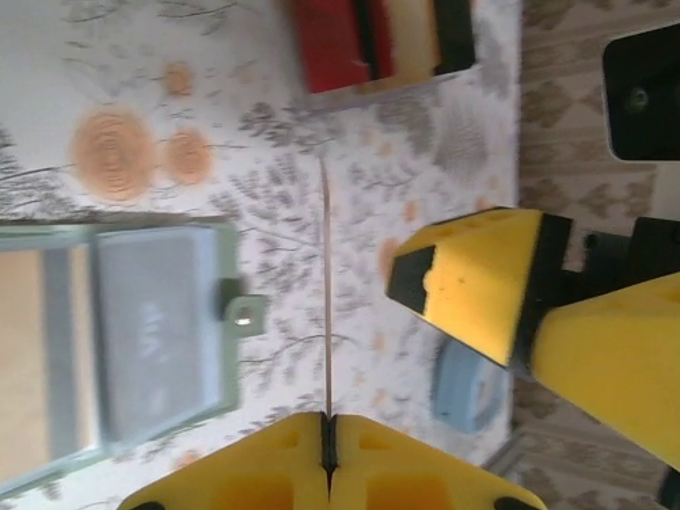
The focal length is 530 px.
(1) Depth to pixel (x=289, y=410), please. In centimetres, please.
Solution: About 34.3 centimetres from the camera.
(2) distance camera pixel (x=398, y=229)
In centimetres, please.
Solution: That's 45.5 centimetres.
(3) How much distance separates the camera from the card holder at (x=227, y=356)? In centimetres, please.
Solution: Somewhere near 27.7 centimetres.
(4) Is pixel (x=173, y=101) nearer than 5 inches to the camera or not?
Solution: no
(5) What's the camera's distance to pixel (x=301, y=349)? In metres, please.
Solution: About 0.350 metres from the camera.
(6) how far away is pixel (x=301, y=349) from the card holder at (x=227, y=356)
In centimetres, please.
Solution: Estimated: 8.1 centimetres.
